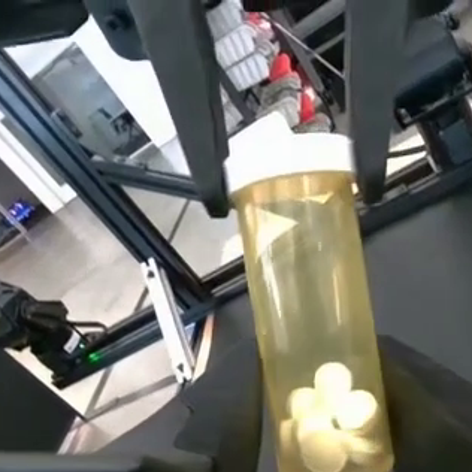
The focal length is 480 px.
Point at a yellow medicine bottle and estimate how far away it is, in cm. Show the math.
Location: (289, 169)
Endpoints: (252, 309), (368, 294)
Span in the image = √((368 - 252)² + (309 - 294)²) = 117 px
Real span ≈ 2.3 cm
Depth = focal length × real span / span in the image = 480 × 2.3 / 117 = 9.4 cm
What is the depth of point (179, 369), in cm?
55.2
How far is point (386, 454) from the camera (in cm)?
9.1
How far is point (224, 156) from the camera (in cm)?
9.9
